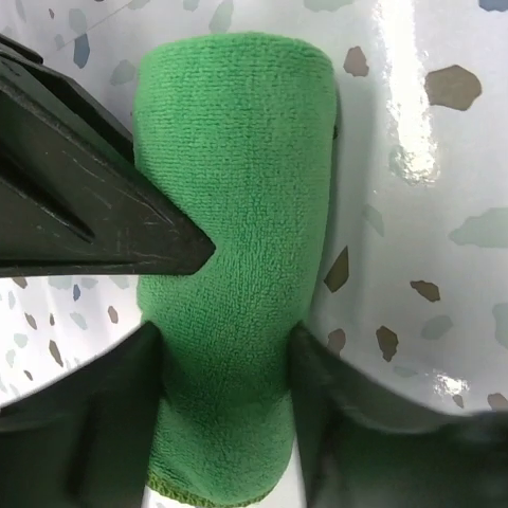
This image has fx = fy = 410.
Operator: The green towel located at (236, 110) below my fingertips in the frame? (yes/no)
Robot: no
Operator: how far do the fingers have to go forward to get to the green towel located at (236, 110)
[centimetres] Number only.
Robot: 2.0
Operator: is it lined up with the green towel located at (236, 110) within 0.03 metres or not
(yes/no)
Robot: no
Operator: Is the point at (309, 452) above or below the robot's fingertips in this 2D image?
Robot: below
